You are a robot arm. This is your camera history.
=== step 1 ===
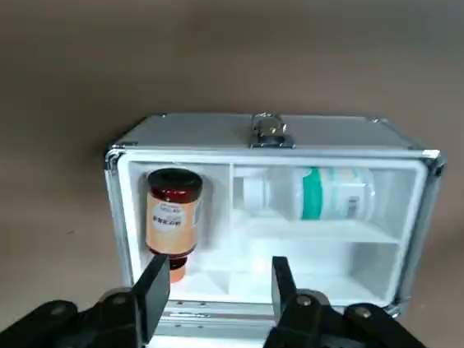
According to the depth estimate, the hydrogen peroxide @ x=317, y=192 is 24 centimetres from the camera.
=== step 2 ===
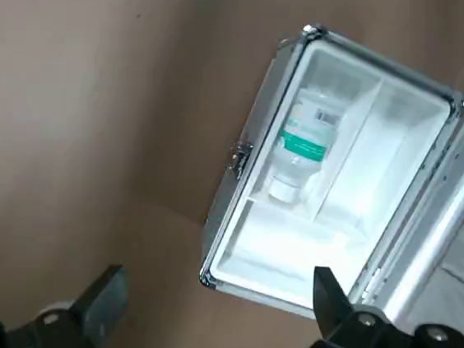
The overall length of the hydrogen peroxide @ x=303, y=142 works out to 10 centimetres.
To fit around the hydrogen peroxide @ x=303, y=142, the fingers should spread 4 centimetres.
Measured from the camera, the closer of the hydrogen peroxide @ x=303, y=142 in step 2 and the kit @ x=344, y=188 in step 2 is the hydrogen peroxide.
